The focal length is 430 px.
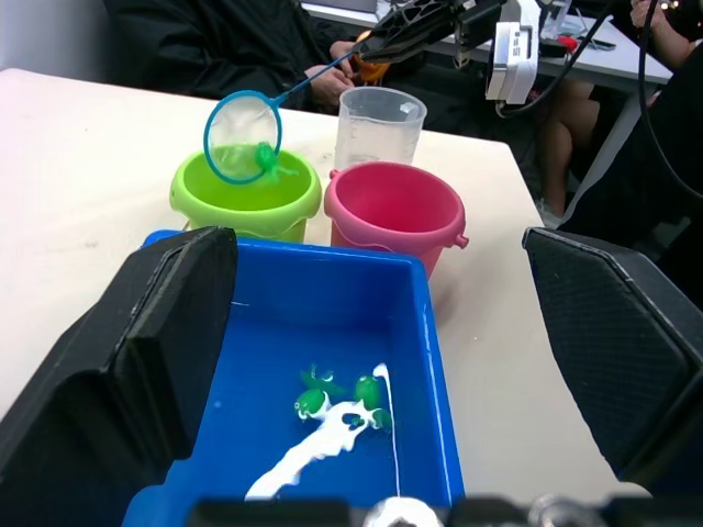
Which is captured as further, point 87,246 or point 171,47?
point 171,47

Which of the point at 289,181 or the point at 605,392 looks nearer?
the point at 605,392

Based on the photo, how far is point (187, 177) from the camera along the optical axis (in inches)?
13.36

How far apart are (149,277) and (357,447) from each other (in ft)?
0.738

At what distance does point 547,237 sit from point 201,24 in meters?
0.956

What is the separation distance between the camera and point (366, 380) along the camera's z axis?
29.0cm

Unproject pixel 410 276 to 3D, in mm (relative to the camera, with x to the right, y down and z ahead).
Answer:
(42, 11, 300)

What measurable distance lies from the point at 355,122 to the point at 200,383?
1.186 feet

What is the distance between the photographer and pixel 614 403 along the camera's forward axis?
69 mm

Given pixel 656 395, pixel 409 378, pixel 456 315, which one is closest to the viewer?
pixel 656 395

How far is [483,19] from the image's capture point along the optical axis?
336 mm

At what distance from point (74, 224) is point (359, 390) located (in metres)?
0.315

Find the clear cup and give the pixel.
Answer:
[380,126]

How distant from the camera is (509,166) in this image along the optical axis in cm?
65.0

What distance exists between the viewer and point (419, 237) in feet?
1.056

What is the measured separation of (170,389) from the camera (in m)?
0.064

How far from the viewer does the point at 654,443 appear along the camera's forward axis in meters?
0.062

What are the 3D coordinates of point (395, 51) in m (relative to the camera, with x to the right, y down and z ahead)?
(0.042, -0.190, 0.390)
